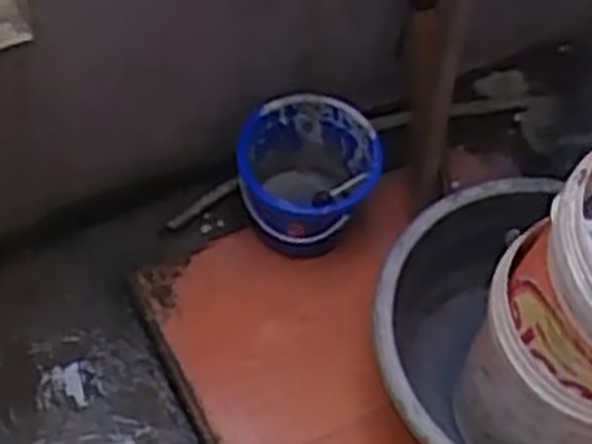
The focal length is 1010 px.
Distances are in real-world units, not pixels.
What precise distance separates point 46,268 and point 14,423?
11.41 inches

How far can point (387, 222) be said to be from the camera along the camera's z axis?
1812mm

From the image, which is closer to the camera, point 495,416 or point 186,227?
point 495,416

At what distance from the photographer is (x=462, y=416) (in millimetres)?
1558

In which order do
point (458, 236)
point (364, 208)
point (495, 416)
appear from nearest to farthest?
1. point (495, 416)
2. point (458, 236)
3. point (364, 208)

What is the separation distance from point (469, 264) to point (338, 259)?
0.770 feet

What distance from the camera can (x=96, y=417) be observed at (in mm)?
1632

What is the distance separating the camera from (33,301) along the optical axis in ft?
5.90

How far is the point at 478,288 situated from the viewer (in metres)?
1.69

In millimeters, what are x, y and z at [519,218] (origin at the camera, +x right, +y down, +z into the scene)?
(362, -4, 1640)

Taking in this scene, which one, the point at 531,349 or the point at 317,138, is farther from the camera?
the point at 317,138

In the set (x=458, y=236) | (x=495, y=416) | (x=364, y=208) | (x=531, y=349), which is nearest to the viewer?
(x=531, y=349)

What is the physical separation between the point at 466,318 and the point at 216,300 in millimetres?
422

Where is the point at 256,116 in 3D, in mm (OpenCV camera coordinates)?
(-66, -174, 1697)

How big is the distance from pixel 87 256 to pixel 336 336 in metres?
0.47

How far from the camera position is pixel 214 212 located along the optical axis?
183.4cm

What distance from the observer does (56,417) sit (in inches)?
64.48

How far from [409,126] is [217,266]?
1.609 feet

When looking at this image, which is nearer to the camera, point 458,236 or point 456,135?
point 458,236

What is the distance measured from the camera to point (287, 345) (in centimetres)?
169.6

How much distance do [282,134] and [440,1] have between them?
420mm

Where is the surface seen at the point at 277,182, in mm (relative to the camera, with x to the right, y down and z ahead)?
(-34, -69, 1812)

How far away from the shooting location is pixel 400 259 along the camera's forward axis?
152.4 cm
